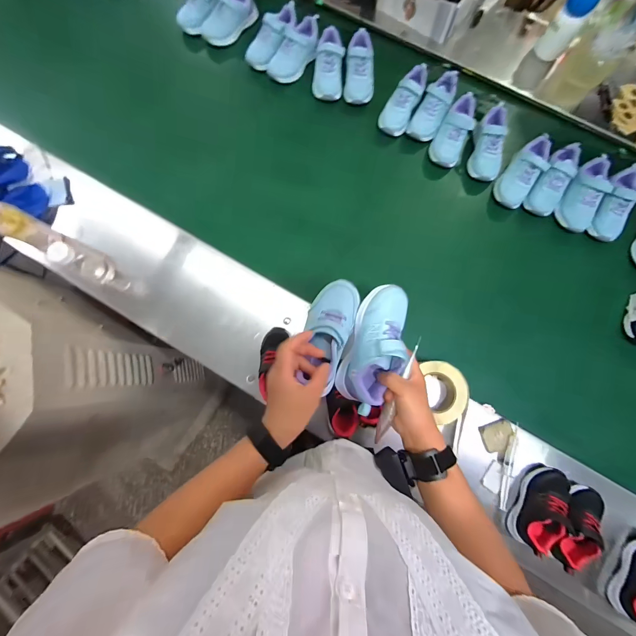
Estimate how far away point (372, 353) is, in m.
0.394
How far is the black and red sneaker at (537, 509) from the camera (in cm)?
57.1
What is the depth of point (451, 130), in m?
0.726
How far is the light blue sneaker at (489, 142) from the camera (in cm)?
75.4
